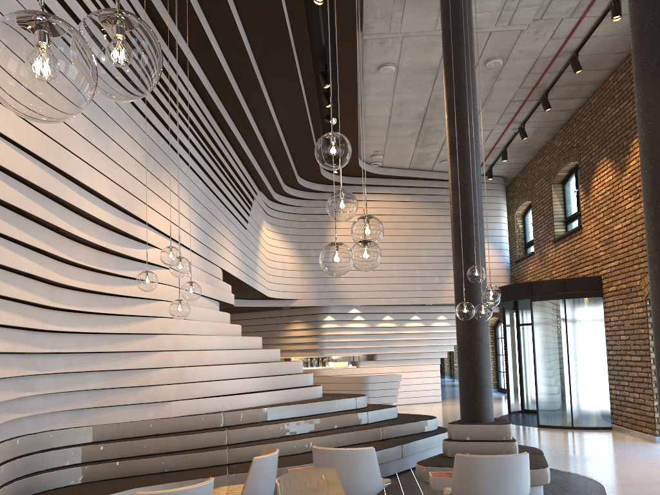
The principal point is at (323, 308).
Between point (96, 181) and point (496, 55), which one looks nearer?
point (96, 181)

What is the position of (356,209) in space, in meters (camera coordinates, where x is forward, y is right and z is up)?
(2.99, 0.17, 0.52)

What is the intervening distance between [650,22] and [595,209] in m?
9.14

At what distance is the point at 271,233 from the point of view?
1371cm

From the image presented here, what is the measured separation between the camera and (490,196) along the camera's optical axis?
50.2ft

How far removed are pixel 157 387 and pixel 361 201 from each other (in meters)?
9.72

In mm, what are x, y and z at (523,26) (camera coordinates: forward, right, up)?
(7955, 2795, 3951)

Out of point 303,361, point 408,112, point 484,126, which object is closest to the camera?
point 408,112

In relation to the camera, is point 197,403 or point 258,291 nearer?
point 197,403

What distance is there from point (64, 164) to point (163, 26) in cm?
315

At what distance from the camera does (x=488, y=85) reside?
10009mm

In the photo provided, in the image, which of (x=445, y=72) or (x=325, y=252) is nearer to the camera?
(x=325, y=252)

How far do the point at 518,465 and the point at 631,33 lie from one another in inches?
116

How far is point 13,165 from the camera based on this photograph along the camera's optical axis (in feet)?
11.3

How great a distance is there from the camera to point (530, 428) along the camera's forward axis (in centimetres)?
1066

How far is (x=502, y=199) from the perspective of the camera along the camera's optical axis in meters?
15.4

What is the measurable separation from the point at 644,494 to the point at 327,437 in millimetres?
3422

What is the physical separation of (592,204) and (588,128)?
56.6 inches

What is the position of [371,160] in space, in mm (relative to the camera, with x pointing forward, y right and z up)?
(13803, 1170, 3599)

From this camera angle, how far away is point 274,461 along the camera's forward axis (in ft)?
15.0

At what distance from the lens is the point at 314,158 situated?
40.8 feet

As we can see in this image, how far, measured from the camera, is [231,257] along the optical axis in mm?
9394

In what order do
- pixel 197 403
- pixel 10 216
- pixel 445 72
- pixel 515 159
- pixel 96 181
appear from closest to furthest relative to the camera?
1. pixel 10 216
2. pixel 96 181
3. pixel 197 403
4. pixel 445 72
5. pixel 515 159
